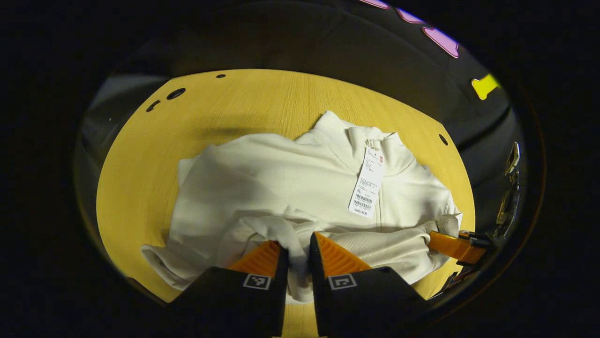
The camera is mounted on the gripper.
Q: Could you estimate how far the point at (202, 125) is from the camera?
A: ~198 mm
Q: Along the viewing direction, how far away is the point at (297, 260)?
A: ~98 mm
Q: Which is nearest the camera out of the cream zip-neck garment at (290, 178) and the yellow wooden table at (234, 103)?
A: the cream zip-neck garment
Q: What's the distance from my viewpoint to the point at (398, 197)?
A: ~190 mm
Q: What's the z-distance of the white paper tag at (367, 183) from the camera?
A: ~190 mm
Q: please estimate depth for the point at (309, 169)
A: ~176 mm
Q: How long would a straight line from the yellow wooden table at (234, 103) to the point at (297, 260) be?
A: ~283 mm
